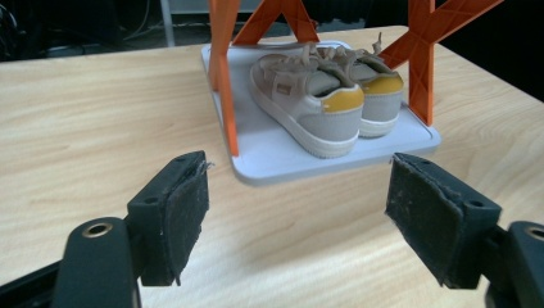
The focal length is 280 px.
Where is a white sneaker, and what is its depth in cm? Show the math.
Location: (304, 93)
Edge pixels: (283, 127), (339, 68)
Span in pixels = √((339 − 283)² + (127 − 68)²) = 81 px
Actual span ≈ 8.0 cm
Distance = focal length × actual span / span in pixels = 280 × 8.0 / 81 = 27.7 cm
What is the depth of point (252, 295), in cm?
19.3
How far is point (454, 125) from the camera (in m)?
0.361
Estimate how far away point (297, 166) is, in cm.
26.8
